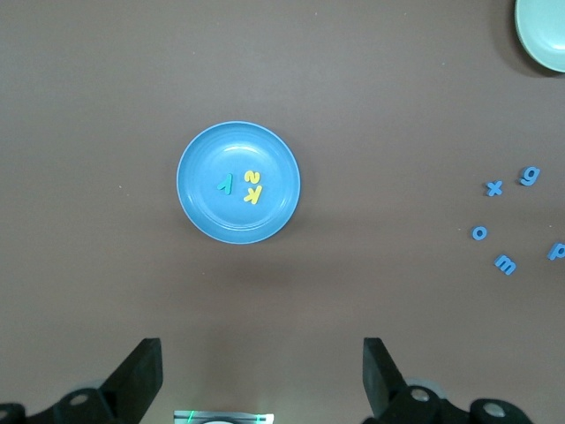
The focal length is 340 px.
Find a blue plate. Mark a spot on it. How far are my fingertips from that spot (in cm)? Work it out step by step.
Where the fingertips would meet: at (263, 345), depth ≈ 16.4 cm
Blue plate: at (235, 222), depth ≈ 57.9 cm
Ahead = object depth − fingertip depth = 57.9 − 16.4 = 41.5 cm
Right of the fingertips ≈ -7.4 cm
Down from the fingertips ≈ -5.2 cm
Straight-line distance = √(ahead² + right² + down²) = √(41.5² + (-7.4)² + (-5.2)²) = 42.5 cm
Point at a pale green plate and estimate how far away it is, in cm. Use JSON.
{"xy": [543, 36], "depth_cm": 52.7}
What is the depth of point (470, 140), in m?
0.568
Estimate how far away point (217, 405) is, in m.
0.668
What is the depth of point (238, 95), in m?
0.542
